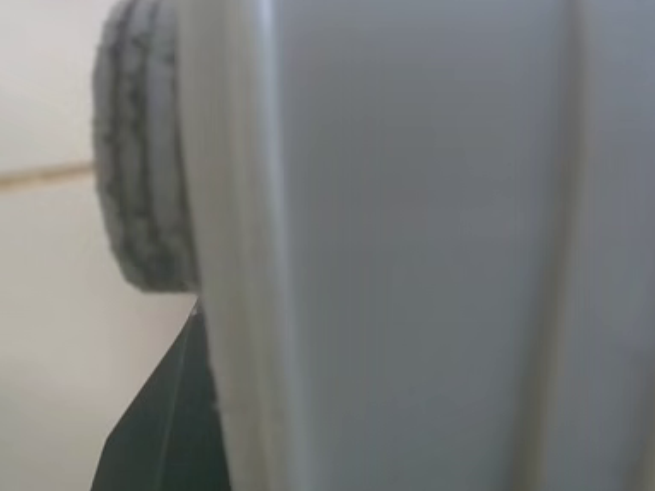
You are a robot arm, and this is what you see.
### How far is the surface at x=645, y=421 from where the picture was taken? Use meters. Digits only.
0.055

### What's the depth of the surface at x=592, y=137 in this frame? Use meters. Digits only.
0.050

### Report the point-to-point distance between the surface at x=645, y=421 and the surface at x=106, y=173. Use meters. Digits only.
0.048

